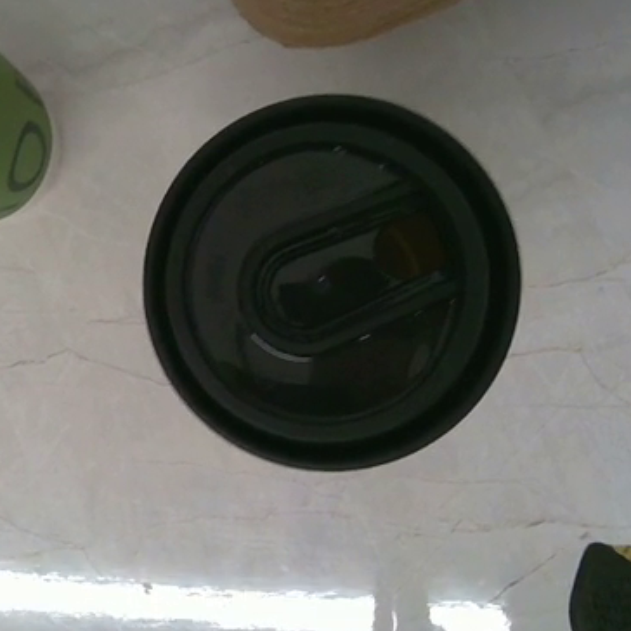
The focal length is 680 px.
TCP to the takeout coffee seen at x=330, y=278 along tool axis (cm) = 7.4
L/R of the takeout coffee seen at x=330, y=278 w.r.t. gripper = right
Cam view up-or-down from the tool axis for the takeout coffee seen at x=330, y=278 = up
